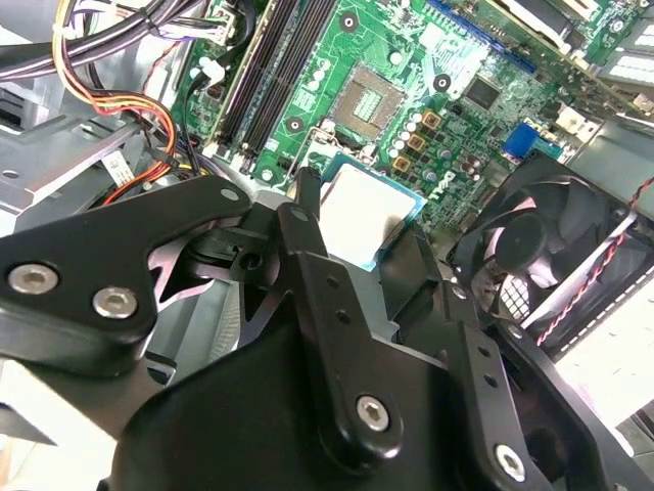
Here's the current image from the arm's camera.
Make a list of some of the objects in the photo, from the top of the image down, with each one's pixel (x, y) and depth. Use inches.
- black RAM module: [316, 15]; 9.9 in
- blue connector: [471, 29]; 10.2 in
- black RAM module: [261, 61]; 10.4 in
- green motherboard: [429, 95]; 11.0 in
- yellow and orange cable: [109, 104]; 9.0 in
- black cooling fan: [545, 220]; 8.6 in

